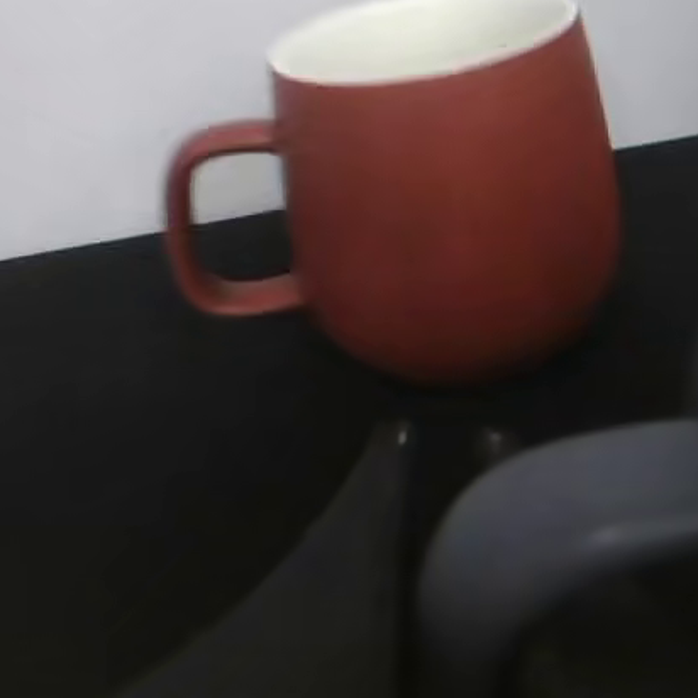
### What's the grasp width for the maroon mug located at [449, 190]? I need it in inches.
4.6

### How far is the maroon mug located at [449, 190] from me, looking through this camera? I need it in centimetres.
17.8

